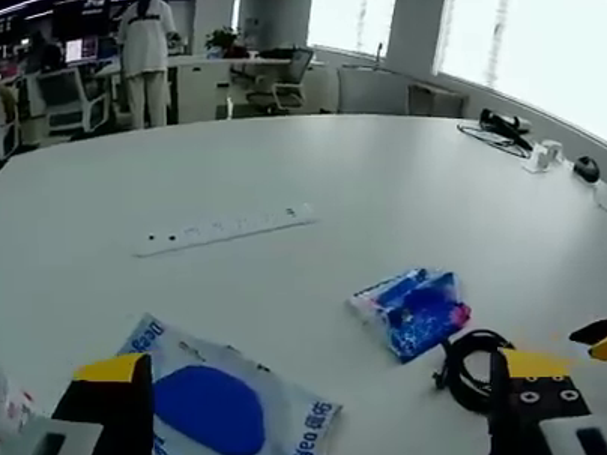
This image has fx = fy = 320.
Estimate how far from the lens pixel (558, 331) is. Give it in inches. 13.1
Is it more than 5.1 in from the camera to pixel (383, 397)? Answer yes or no. yes
Need depth of pixel (95, 101) from the camera. Give it in inches. 80.3
Does pixel (400, 14) fall at a range of less than 44 in from the camera? Answer yes or no. no
How much extra depth does pixel (397, 201) have over pixel (184, 454) (inches)? 15.9
Tell me if pixel (585, 200) is nearer to the camera than 16 in. Answer yes or no. no
